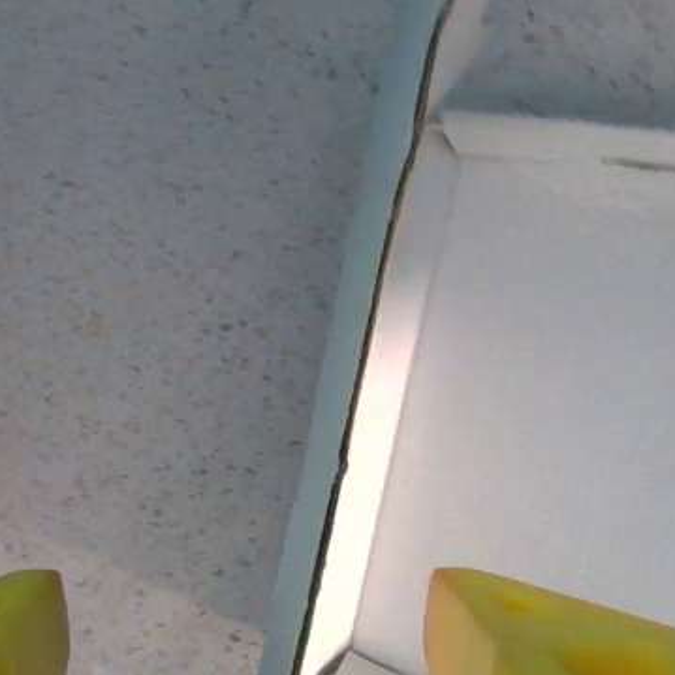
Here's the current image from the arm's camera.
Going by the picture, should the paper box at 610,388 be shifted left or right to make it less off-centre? left
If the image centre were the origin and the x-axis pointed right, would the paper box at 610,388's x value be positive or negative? positive
